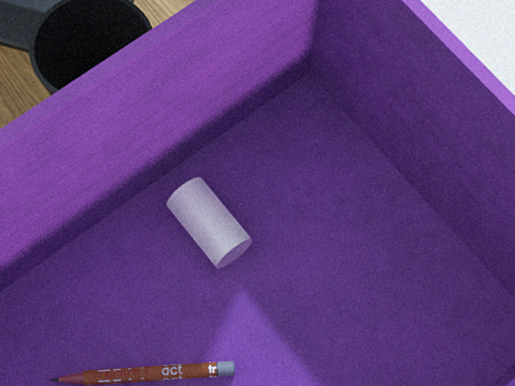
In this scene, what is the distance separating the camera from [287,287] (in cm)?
58.0

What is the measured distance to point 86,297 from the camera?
22.65 inches

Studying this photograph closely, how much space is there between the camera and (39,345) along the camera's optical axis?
56.4cm

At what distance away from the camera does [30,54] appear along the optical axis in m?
0.52

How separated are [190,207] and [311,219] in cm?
8.5

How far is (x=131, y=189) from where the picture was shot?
1.925 ft

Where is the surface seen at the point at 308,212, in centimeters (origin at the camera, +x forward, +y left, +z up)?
(59.8, -3.5, -1.3)

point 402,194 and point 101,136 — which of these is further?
point 402,194

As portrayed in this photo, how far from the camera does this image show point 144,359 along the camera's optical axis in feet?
1.84

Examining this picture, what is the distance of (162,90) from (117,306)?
0.513ft

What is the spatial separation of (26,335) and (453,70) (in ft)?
1.03

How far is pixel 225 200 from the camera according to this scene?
0.60 metres

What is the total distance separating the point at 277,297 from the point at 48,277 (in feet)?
0.50

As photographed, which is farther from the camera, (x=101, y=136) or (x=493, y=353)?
(x=493, y=353)

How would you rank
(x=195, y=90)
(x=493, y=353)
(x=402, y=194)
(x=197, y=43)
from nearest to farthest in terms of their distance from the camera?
(x=197, y=43)
(x=195, y=90)
(x=493, y=353)
(x=402, y=194)

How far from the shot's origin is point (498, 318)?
1.884 feet

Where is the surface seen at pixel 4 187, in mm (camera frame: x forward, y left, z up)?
(467, 135, 3)

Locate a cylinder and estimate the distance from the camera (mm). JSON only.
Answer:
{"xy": [208, 222], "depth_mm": 564}
